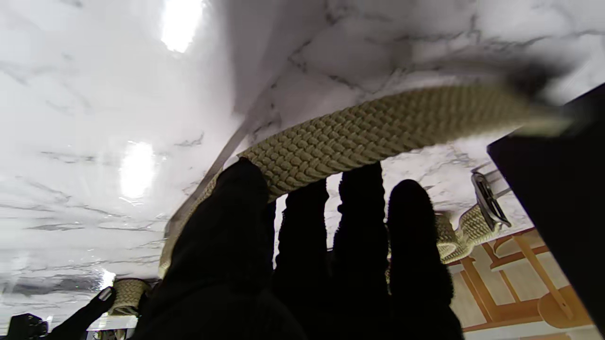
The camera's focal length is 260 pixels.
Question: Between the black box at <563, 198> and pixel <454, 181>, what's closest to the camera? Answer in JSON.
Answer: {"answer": "black box at <563, 198>"}

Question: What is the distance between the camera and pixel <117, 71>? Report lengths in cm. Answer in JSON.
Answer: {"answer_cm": 9.6}

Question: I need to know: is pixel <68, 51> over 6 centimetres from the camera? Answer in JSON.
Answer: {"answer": true}

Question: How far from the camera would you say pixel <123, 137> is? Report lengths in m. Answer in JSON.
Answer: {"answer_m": 0.125}

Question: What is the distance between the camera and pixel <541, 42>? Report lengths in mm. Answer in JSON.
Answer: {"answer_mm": 108}

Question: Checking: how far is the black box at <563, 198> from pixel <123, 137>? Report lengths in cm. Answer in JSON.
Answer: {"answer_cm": 22.9}

